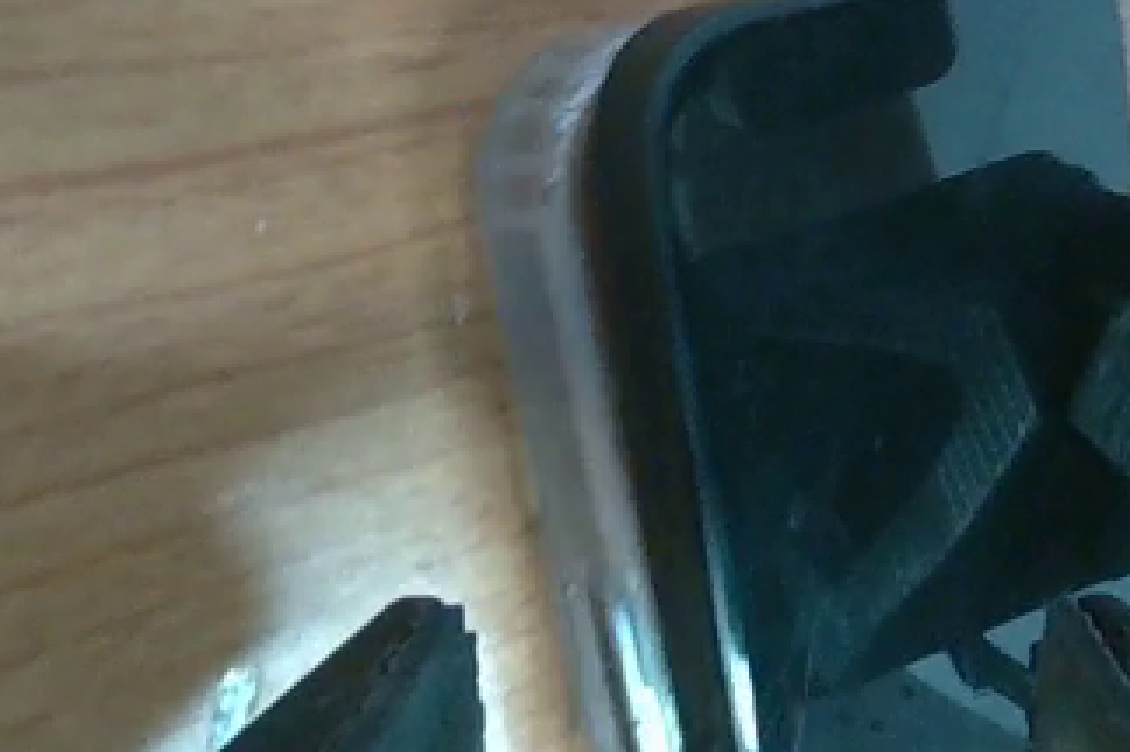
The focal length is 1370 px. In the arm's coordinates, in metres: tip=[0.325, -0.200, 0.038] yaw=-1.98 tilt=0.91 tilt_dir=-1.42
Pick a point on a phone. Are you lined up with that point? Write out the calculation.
Phone: pixel (823, 494)
Going straight down, the gripper lands at: (498, 595)
Offset right in the picture ≈ 0.021 m
Offset up in the picture ≈ 0.008 m
Picture right, in the arm's axes = (cos(yaw), sin(yaw)) = (cos(-1.98), sin(-1.98)) = (-0.398, -0.917)
Picture up, in the arm's axes = (-sin(yaw), cos(yaw)) = (0.917, -0.398)
Move = offset right · picture right + offset up · picture up = 0.021 · (-0.398, -0.917) + 0.008 · (0.917, -0.398) = (-0.001, -0.022) m
Goal = tip + move = (0.325, -0.200) + (-0.001, -0.022) = (0.324, -0.222) m
Distance to move = √((-0.001)² + (-0.022)²) = 0.022 m
Lined up (within 0.02 m)? 0.022 ≥ 0.02, so no
